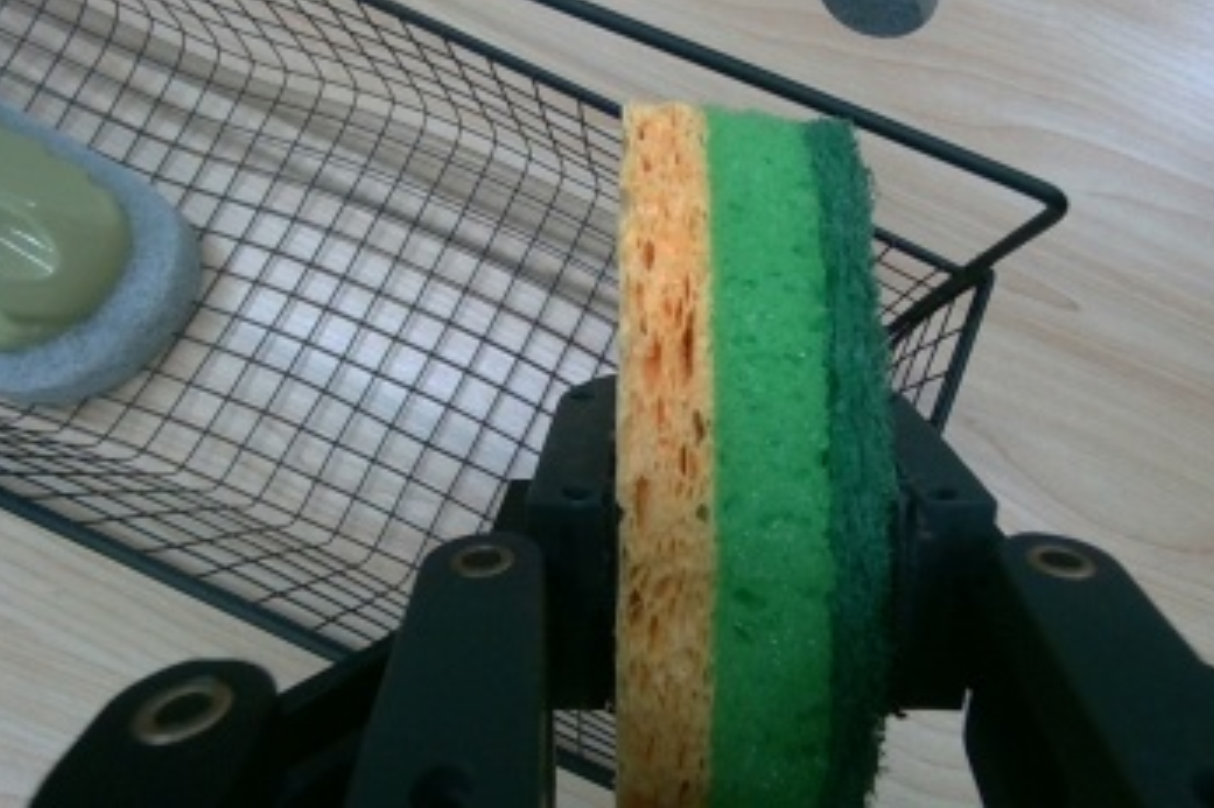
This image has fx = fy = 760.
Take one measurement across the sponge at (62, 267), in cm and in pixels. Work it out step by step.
Actual size ≈ 8.4 cm
Opposite edges: (62, 138), (62, 400)
Apparent size = 400 - 138 = 262 px
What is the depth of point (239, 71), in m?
0.27
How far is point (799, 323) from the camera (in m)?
0.08
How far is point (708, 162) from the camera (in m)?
0.09
